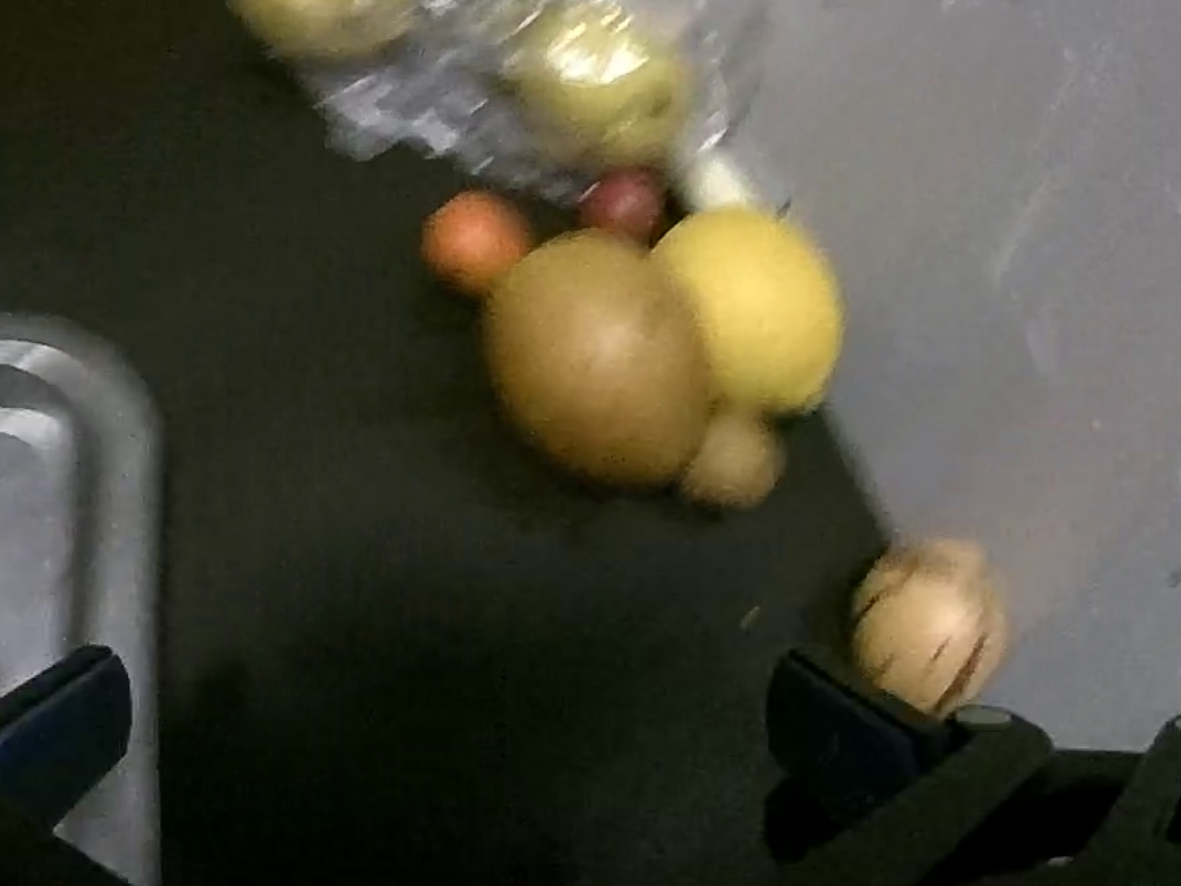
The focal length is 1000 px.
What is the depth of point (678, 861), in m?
0.228
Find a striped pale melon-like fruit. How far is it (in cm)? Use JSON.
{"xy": [927, 626], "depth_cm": 24.0}
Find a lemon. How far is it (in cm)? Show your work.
Location: (752, 303)
Edges: (714, 207), (813, 406)
Span in the image = sqrt((813 - 714)**2 + (406 - 207)**2) = 222 px
True span ~ 6.2 cm
Depth = focal length * true span / span in the image = 1000 * 6.2 / 222 = 27.9 cm
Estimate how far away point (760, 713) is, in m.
0.253
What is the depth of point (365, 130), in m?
0.303
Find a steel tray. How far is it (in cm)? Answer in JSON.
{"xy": [119, 424], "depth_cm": 22.1}
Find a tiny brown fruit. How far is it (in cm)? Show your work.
Location: (733, 461)
Edges: (715, 506), (761, 419)
Span in the image = sqrt((761 - 715)**2 + (506 - 419)**2) = 98 px
True span ~ 2.7 cm
Depth = focal length * true span / span in the image = 1000 * 2.7 / 98 = 27.6 cm
